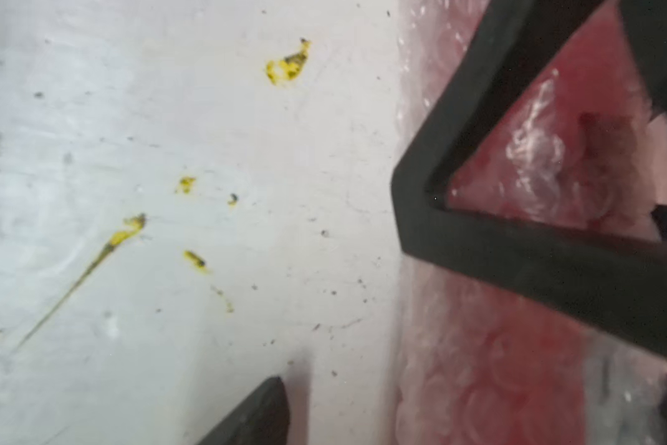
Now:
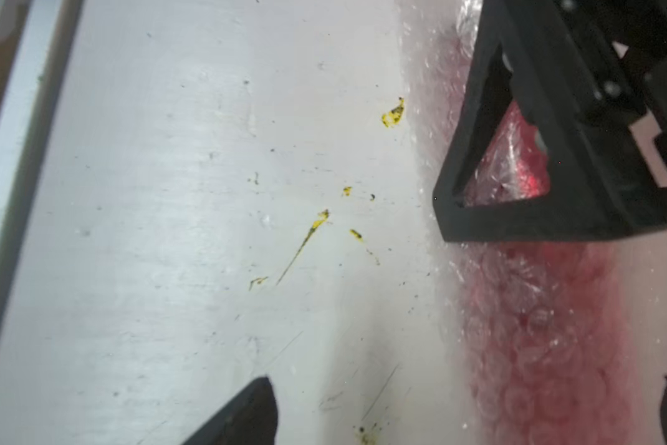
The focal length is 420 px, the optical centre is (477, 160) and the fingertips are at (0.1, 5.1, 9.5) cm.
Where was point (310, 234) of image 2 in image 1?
[103, 255]
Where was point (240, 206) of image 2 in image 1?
out of view
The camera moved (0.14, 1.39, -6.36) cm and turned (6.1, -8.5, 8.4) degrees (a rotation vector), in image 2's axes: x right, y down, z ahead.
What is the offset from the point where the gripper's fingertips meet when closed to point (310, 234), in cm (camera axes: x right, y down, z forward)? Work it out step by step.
In image 1: (103, 255)
Lens distortion: small
Corrected for the turn = (103, 255) rotated by (-6.1, 8.5, -8.4) degrees = (211, 336)
Shift in y = 336 - 234 = 102 px
Pixels from centre = 336 - 160 = 176 px
Depth = (focal length * move down - pixels from centre * move ahead) / shift = (420 * 1.39 - 176 * (-6.36)) / 102 = (583.8 - (-1119.36)) / 102 = 1703.16 / 102 = 16.7 cm
Right of the camera ~ -6.6 cm
Down from the camera ~ 2.7 cm
Offset = (right, down, depth) - fingertips = (-6.6, 2.7, 16.7) - (0.1, 5.1, 9.5) = (-6.7, -2.4, 7.2) cm
If I closed now, would that point be between the fingertips? no
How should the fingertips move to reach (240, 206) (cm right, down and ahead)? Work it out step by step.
In image 1: out of view, so can't triangulate
Estimated depth ~ 15.9 cm
Right of the camera = (x - centre x) * depth / focal length = (240 - 477) * 15.9 / 420 = -9.0 cm
Down from the camera = (y - centre y) * depth / focal length = (206 - 160) * 15.9 / 420 = 1.7 cm
Offset = (right, down, depth) - fingertips = (-9.0, 1.7, 15.9) - (0.1, 5.1, 9.5) = (-9.1, -3.4, 6.4) cm
If I closed now, would that point be between the fingertips? no
